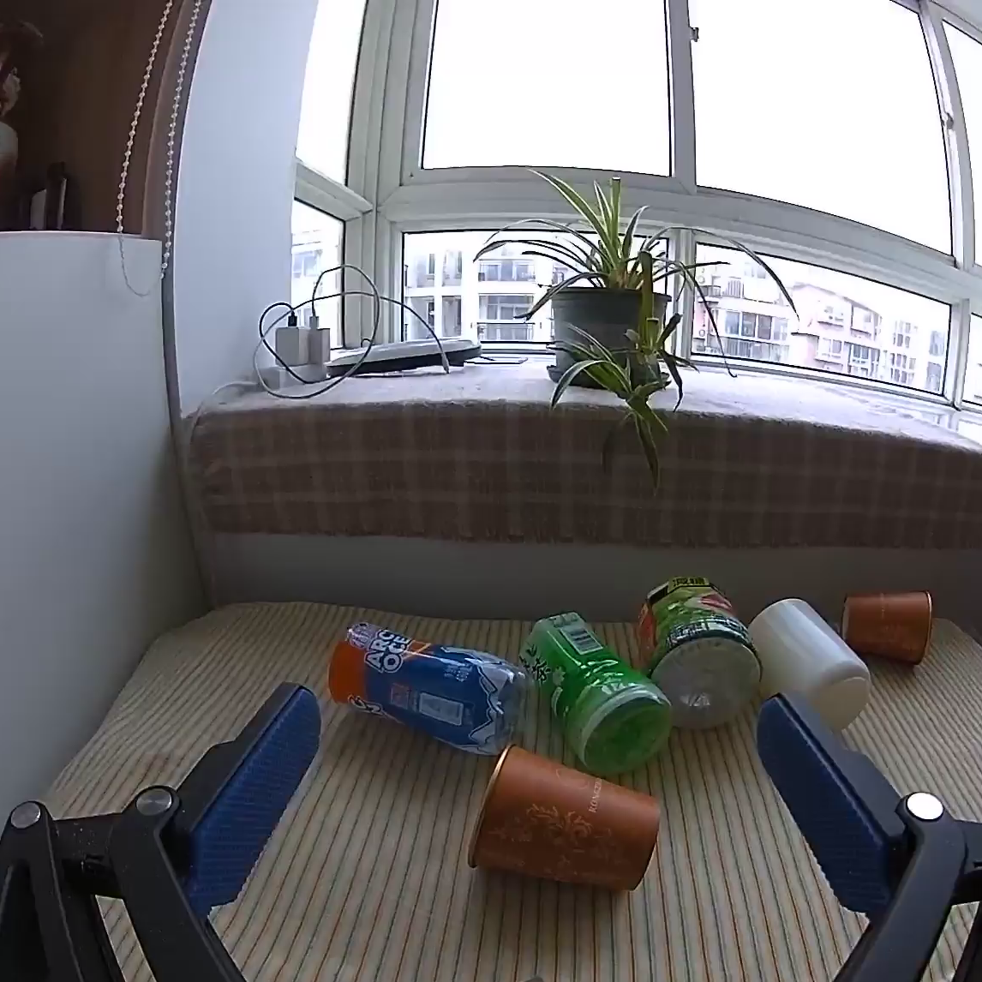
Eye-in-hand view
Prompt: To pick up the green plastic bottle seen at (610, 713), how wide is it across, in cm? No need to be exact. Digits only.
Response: 6

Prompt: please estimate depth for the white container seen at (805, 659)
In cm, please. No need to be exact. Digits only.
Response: 33

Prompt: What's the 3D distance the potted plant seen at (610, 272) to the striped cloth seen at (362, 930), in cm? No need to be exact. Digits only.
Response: 64

